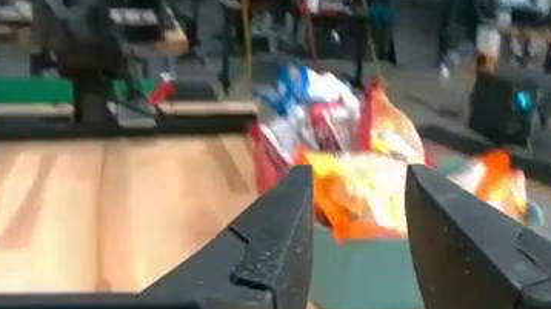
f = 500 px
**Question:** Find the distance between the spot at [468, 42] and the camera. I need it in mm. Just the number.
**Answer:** 4828

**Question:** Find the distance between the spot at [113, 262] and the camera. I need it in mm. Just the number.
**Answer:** 437

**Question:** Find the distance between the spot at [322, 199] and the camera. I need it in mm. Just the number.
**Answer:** 389

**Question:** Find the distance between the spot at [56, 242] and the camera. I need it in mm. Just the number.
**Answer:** 458

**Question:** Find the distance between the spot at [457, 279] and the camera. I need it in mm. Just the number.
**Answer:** 79

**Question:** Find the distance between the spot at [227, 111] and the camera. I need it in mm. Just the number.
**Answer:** 780

